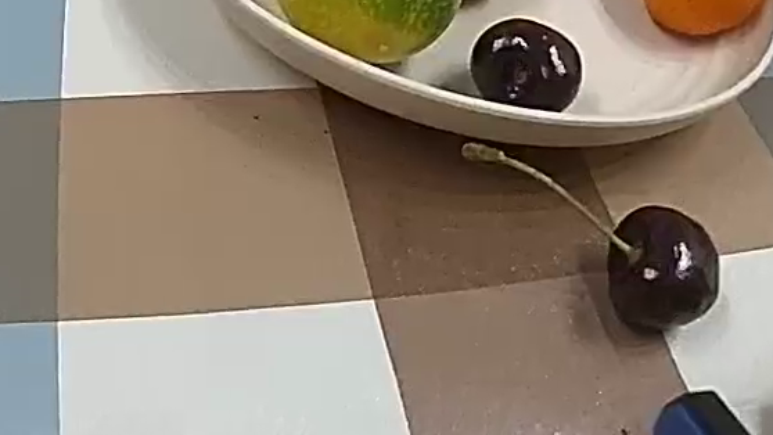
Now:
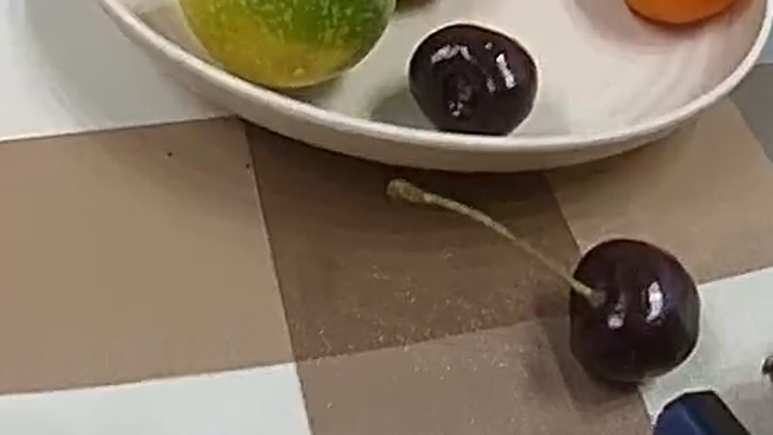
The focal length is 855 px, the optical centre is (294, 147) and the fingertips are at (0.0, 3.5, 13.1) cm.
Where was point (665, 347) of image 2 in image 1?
[692, 297]
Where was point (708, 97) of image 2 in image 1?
[723, 97]
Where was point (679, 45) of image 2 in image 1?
[697, 53]
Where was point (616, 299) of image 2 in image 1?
[651, 254]
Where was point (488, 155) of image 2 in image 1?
[546, 129]
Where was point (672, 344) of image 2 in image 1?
[697, 295]
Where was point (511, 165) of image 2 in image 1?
[561, 141]
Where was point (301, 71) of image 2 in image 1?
[384, 48]
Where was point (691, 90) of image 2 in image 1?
[709, 91]
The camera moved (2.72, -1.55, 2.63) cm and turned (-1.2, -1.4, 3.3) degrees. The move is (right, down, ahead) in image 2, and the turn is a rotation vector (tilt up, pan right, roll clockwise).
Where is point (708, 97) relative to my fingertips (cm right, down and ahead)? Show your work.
In image 1: (723, 97)
Lens distortion: too large to triangulate
Depth by eye ~ 20.1 cm
Right of the camera ~ 10.6 cm
Down from the camera ~ -1.3 cm
Offset = (right, down, depth) - fingertips = (10.6, -1.3, 20.1) - (0.0, 3.5, 13.1) = (10.6, -4.8, 7.0) cm
Between the fingers? no
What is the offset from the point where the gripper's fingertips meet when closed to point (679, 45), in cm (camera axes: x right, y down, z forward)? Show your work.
In image 1: (697, 53)
Lens distortion: too large to triangulate
Depth by eye ~ 25.3 cm
Right of the camera ~ 12.3 cm
Down from the camera ~ -3.3 cm
Offset = (right, down, depth) - fingertips = (12.3, -3.3, 25.3) - (0.0, 3.5, 13.1) = (12.3, -6.8, 12.2) cm
Between the fingers? no
